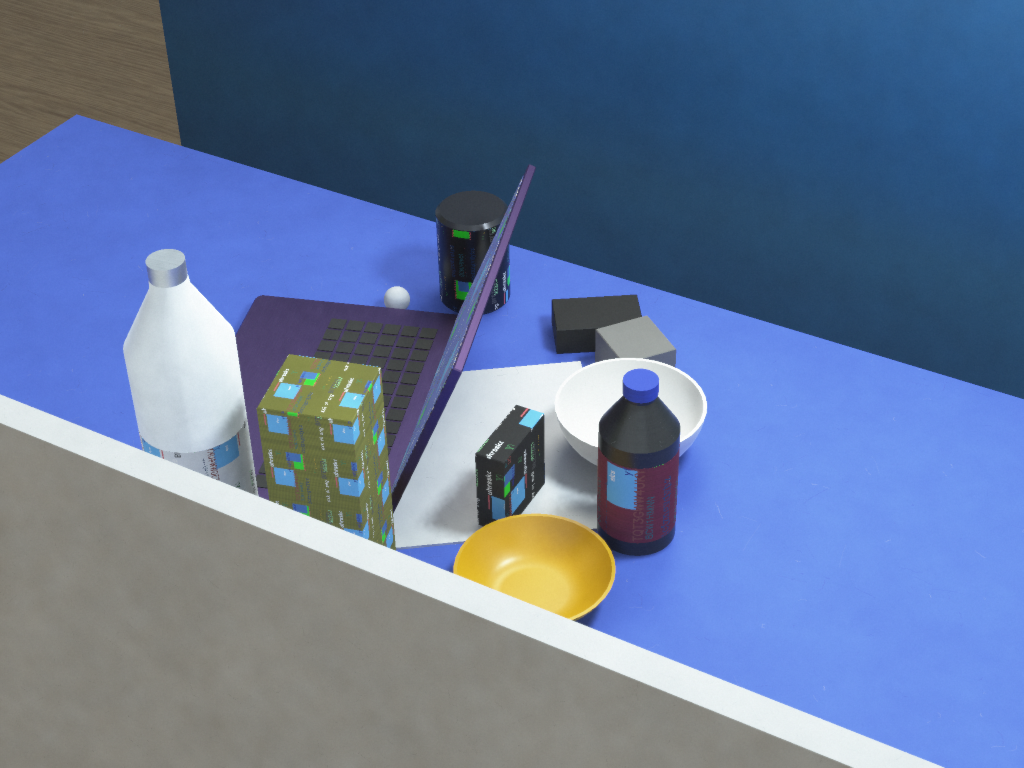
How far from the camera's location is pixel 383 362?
171.2 centimetres

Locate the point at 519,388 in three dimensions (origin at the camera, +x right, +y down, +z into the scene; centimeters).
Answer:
(0.7, 0.4, 169.6)

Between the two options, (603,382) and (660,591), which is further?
(603,382)

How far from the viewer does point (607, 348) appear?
168.0 centimetres

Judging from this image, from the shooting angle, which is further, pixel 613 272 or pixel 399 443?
pixel 613 272

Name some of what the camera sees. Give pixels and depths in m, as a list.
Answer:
- box (588,318): 1.738 m

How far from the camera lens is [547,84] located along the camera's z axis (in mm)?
1998

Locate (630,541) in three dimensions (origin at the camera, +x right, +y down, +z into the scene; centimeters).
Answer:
(10.2, 13.6, 149.7)

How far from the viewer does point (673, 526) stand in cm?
151.2

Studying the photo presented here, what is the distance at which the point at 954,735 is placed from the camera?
1345mm

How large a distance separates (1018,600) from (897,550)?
11.0cm

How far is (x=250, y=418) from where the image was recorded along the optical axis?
1.648 m

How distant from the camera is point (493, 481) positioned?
149.9 centimetres

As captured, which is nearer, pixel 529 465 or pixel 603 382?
pixel 529 465

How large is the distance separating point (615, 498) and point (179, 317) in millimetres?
399

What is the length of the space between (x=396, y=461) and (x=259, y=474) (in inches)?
4.92

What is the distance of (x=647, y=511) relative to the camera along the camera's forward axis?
1475 mm

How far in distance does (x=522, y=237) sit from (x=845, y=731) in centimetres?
138.9
